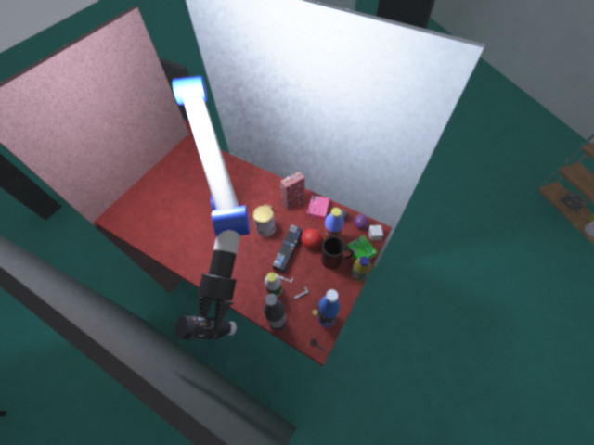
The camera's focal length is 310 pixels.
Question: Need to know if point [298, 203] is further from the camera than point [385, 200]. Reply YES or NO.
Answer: NO

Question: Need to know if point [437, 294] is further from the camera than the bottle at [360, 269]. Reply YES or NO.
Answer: YES

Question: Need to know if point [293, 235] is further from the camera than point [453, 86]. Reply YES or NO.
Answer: YES

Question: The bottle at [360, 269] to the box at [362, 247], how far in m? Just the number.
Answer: 0.131

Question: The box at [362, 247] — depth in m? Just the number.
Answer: 1.122

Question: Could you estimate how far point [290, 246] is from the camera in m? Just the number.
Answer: 1.124

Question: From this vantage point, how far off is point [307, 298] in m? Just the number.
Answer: 1.059

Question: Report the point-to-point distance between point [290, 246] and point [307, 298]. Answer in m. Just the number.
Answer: 0.194

